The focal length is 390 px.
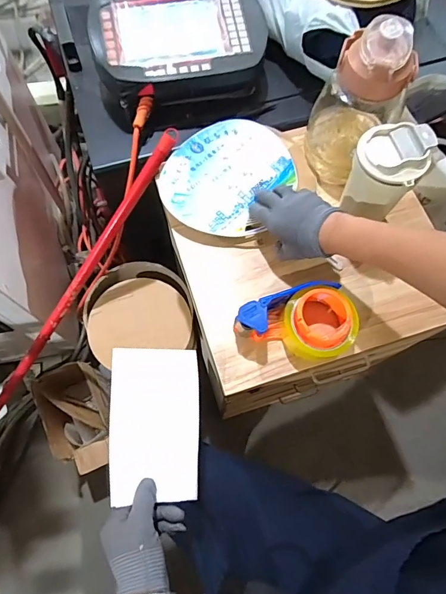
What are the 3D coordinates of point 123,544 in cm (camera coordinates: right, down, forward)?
(-10.4, 25.6, 39.8)

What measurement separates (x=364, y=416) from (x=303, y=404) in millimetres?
170

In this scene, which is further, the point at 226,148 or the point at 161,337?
the point at 161,337

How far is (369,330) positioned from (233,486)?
0.938 ft

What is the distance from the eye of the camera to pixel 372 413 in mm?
1065

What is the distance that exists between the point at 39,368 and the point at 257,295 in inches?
29.69

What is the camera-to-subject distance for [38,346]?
0.760 meters

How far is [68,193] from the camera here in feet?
3.300

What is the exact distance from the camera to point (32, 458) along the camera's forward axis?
1.001m

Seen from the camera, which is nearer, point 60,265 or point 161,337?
point 161,337

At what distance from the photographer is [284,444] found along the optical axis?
1.037m

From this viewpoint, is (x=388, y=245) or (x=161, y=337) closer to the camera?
(x=388, y=245)

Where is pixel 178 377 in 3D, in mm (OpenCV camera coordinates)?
(-57, 101, 490)

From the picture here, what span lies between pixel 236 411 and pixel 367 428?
37.7cm

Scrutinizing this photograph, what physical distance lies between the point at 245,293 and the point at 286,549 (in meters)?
0.336

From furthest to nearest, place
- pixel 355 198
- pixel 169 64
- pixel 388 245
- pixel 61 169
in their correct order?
1. pixel 61 169
2. pixel 169 64
3. pixel 355 198
4. pixel 388 245

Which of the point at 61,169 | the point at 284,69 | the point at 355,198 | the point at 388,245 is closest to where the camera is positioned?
the point at 388,245

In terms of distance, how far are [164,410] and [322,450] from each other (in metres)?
0.700

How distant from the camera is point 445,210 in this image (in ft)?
2.183

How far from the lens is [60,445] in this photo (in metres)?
0.870

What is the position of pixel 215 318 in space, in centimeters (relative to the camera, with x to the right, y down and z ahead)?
(-1.1, 3.2, 57.6)

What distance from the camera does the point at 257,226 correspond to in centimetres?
60.7

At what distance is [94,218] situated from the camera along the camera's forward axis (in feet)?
3.292
